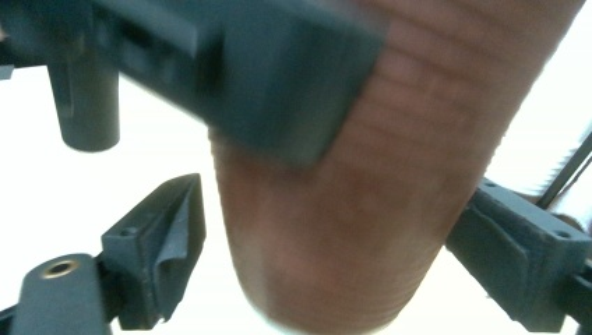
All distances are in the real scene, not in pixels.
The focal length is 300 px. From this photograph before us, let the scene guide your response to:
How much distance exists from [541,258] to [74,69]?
0.14 m

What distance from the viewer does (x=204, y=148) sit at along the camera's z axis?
0.27 m

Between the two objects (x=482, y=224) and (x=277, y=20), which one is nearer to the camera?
(x=277, y=20)

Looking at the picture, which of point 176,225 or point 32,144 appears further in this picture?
point 32,144

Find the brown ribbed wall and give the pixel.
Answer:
[363,210]

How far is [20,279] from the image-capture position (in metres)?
0.16

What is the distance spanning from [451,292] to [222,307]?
13.2cm

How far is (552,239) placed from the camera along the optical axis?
6.9 centimetres

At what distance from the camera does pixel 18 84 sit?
0.34m

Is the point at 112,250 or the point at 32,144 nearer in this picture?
the point at 112,250

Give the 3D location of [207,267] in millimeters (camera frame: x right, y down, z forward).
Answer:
(-51, 58, 176)

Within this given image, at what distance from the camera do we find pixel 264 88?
36mm

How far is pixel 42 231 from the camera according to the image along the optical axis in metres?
0.19

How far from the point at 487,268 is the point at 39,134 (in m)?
0.34

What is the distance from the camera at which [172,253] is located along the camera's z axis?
77 mm

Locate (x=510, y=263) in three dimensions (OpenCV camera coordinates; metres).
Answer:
(0.056, 0.025, 0.079)

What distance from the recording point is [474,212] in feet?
0.29

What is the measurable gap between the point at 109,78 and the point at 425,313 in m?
0.19
